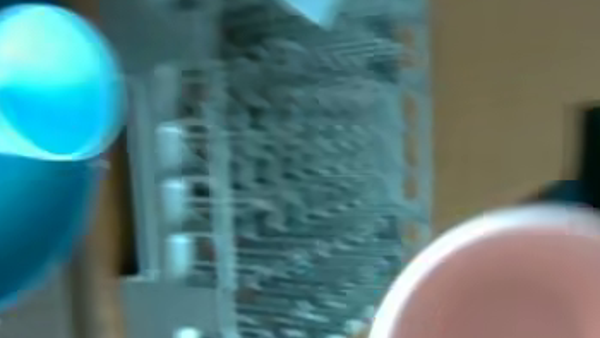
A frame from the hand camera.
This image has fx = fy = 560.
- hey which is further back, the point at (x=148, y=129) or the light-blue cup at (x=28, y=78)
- Seen from the camera, of the point at (x=148, y=129) and the light-blue cup at (x=28, y=78) the further one is the point at (x=148, y=129).
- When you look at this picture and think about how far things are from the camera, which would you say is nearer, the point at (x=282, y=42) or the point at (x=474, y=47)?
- Of the two, the point at (x=282, y=42) and the point at (x=474, y=47), the one nearest the camera is the point at (x=282, y=42).
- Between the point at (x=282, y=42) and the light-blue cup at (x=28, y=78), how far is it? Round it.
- The straight-line distance between the light-blue cup at (x=28, y=78) and the point at (x=282, y=42) is 0.32 meters.
